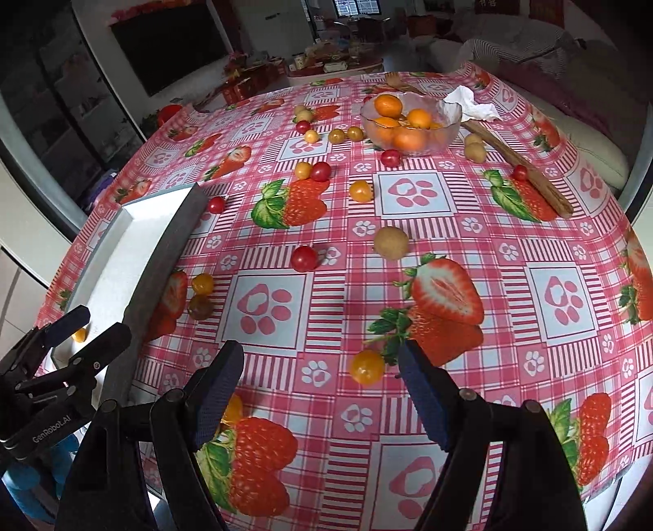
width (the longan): 3 cm
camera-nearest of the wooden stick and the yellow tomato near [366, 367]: The yellow tomato
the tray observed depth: 32 cm
